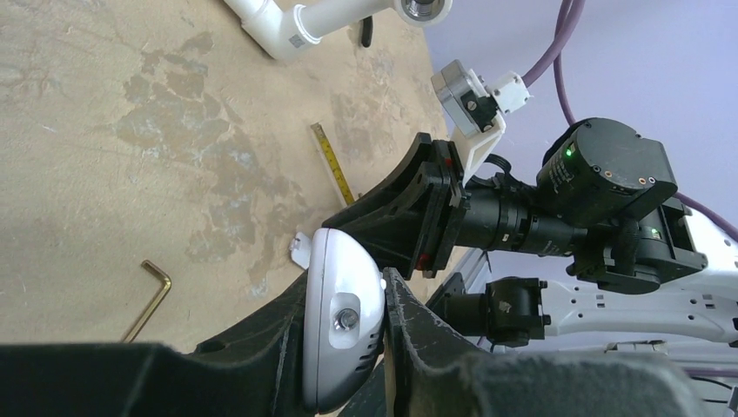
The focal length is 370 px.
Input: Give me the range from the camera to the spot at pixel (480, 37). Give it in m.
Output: ~0.732m
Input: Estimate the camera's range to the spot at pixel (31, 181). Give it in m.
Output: ~0.178m
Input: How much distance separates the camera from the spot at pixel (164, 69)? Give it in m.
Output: ~0.246m
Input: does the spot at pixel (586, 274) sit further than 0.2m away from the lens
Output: yes
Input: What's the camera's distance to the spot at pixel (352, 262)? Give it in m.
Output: ~0.093m
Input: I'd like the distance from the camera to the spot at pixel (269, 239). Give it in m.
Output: ~0.301m
